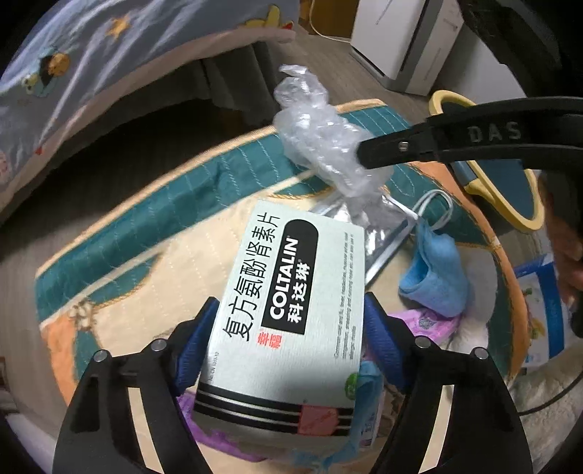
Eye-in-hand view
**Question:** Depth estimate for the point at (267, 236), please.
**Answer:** About 0.12 m

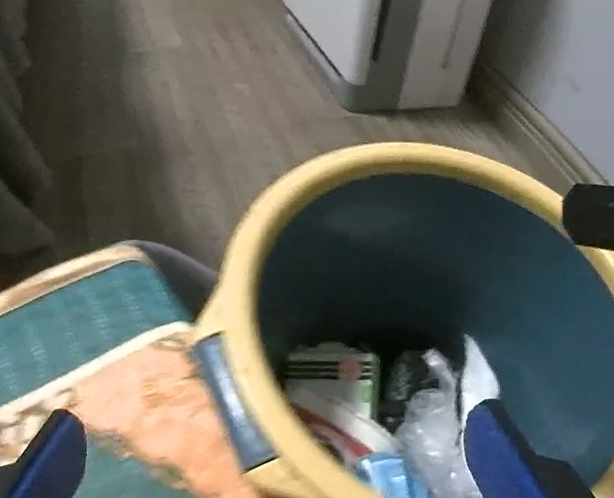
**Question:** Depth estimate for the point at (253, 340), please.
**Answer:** About 0.23 m

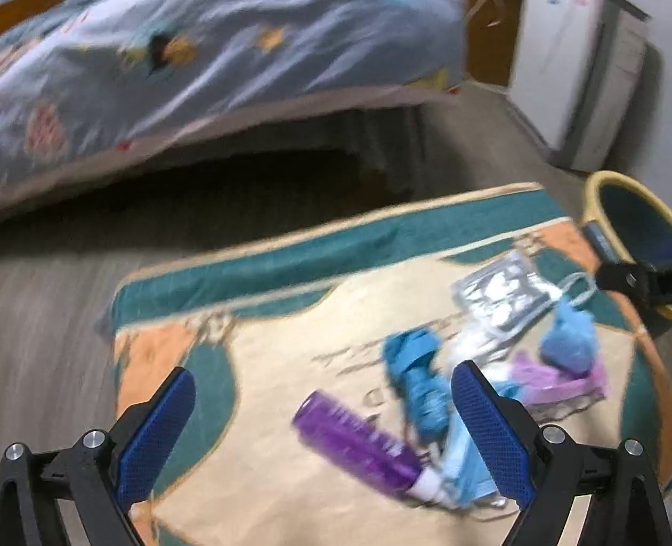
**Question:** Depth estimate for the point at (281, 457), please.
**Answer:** About 0.20 m

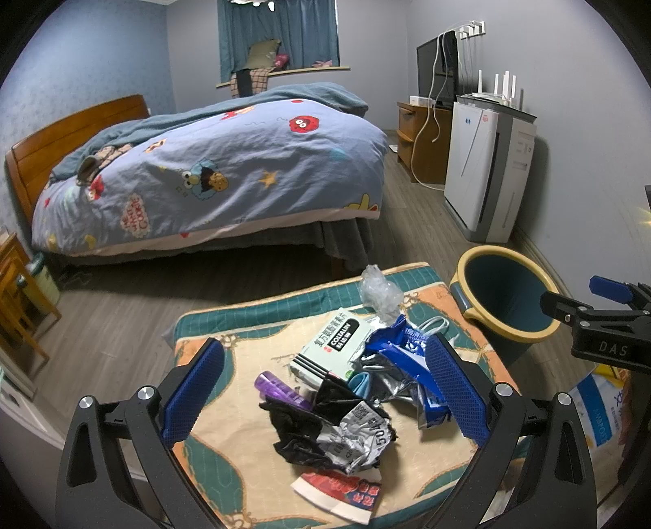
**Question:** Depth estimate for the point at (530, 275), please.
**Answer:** About 0.44 m

